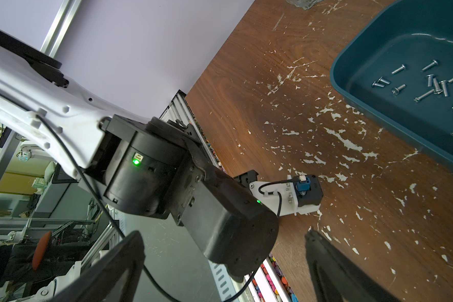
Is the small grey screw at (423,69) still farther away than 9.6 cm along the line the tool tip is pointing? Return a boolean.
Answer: True
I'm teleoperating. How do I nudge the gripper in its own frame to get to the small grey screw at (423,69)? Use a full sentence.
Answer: The TCP reaches the small grey screw at (423,69) after a tool-frame translation of 295 mm right, 66 mm up and 212 mm forward.
